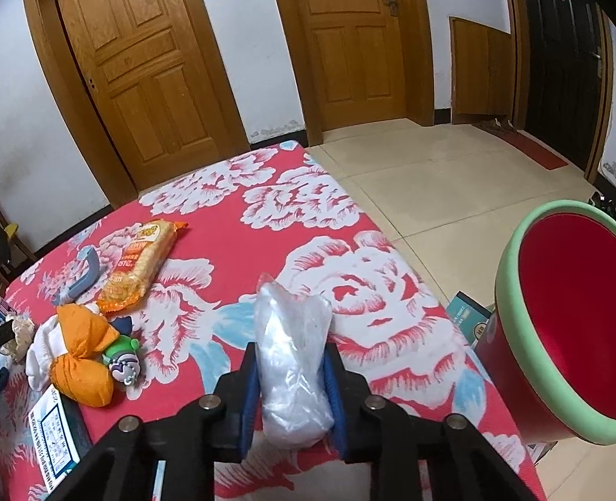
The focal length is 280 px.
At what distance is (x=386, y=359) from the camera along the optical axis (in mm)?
124

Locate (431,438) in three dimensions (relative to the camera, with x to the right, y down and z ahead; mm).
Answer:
(38, 53, 61)

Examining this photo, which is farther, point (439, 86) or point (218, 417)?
point (439, 86)

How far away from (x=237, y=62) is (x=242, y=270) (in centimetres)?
149.3

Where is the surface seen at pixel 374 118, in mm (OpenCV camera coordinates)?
(508, -998, 1862)

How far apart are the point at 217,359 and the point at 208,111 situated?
1760 millimetres

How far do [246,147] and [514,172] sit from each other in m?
1.612

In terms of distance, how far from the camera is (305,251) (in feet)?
0.619

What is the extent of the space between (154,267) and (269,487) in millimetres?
178

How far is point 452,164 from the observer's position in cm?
132.6

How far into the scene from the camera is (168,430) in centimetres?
6.0

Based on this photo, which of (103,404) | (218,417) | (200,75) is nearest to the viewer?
(218,417)

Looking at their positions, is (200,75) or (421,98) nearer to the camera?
(200,75)

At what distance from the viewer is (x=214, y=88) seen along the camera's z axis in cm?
127.1

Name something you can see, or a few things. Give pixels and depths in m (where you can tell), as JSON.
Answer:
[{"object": "crumpled clear plastic bag", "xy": [292, 356]}, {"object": "small toy", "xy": [124, 358], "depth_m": 0.127}]

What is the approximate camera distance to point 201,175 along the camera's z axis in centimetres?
32.4

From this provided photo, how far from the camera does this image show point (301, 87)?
1.412m

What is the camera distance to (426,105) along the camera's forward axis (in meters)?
1.665
